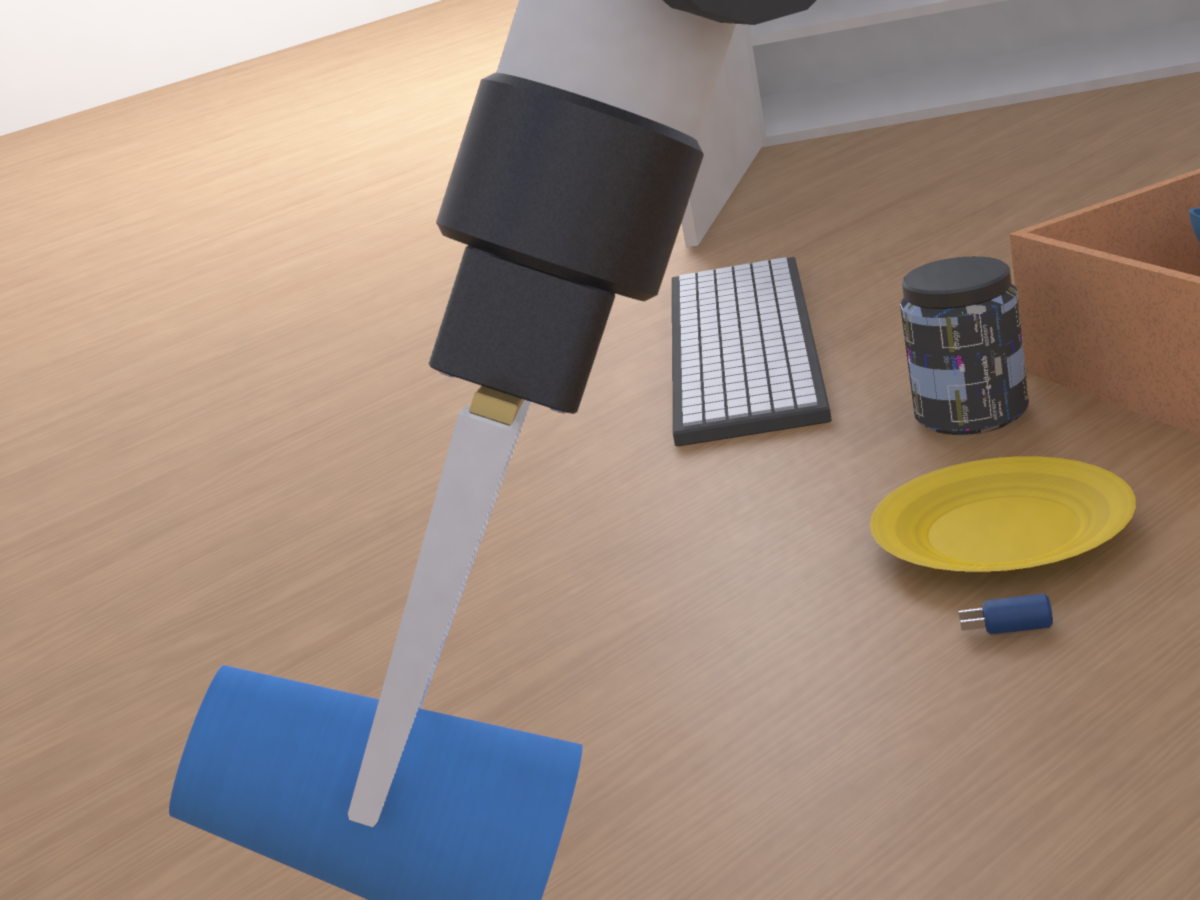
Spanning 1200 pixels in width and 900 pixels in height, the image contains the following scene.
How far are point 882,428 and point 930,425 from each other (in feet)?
0.153

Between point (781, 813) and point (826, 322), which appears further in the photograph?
point (826, 322)

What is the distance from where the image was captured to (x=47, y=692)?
1299 millimetres

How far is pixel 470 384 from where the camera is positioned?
174.4 cm

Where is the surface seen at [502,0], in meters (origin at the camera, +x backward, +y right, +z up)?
(-4.164, -0.223, 1.027)

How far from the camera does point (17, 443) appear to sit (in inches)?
72.26

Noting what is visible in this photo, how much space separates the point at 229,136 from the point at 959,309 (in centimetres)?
210.3

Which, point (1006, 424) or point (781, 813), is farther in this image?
point (1006, 424)

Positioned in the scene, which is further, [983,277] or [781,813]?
[983,277]

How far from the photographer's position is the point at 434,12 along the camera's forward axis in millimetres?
4190

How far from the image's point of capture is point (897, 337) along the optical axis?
1.644 meters

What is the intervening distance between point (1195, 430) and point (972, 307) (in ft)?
0.609

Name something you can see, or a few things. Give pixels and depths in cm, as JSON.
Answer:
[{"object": "plug", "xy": [1009, 615], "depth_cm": 111.5}, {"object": "plate", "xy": [1002, 513], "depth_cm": 126.9}]

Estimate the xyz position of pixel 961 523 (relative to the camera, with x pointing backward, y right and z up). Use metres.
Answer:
(-1.267, 0.251, -0.051)

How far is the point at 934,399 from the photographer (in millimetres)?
1410

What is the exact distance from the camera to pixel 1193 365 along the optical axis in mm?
1317

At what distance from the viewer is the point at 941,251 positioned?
1.852 meters

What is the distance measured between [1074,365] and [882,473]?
196 mm
